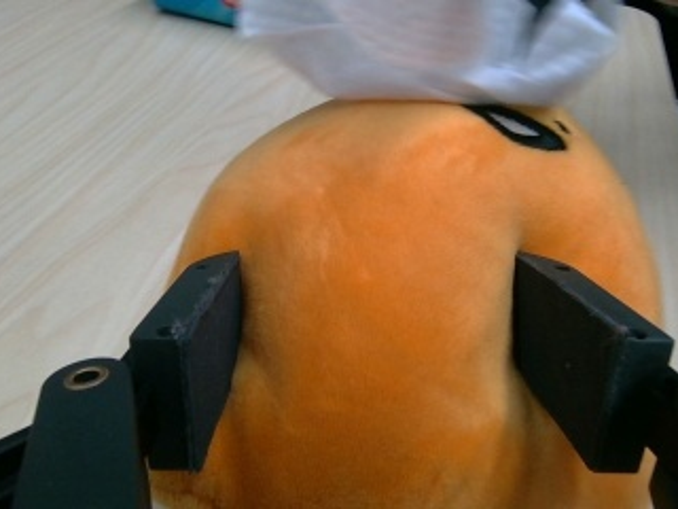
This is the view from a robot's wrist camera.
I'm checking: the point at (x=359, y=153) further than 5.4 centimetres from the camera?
yes
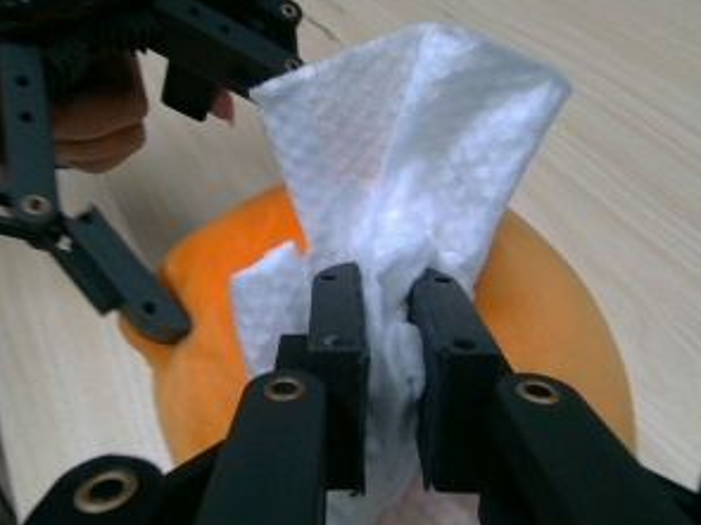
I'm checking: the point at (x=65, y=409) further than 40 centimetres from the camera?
no
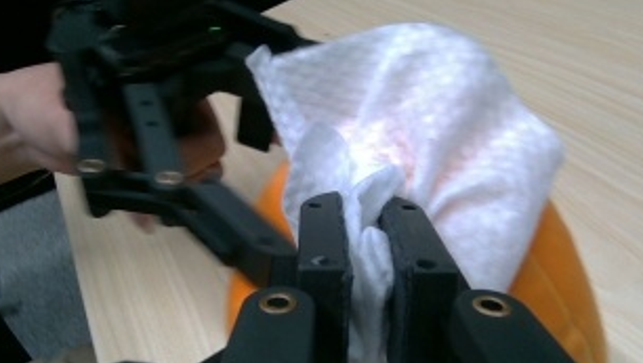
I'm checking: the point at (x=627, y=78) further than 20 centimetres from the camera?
yes
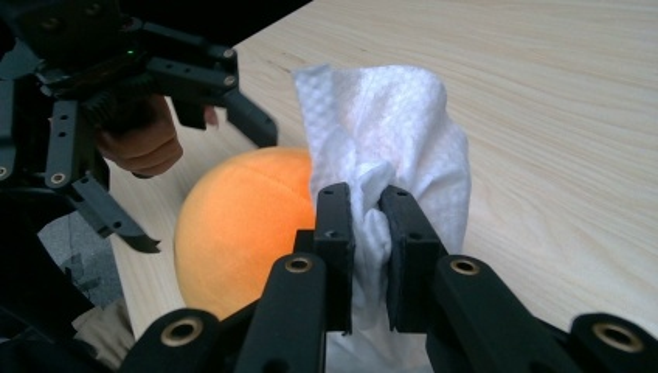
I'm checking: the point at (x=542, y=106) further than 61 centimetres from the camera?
no
